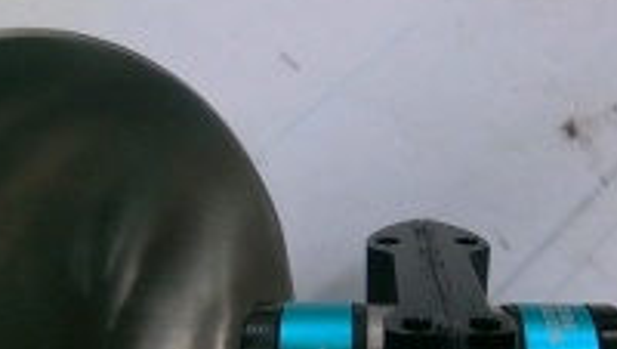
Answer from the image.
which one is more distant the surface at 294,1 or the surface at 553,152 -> The surface at 294,1.
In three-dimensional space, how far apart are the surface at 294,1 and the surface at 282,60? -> 0.016m.
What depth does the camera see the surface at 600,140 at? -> 0.123m.
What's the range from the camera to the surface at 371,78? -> 0.136m.
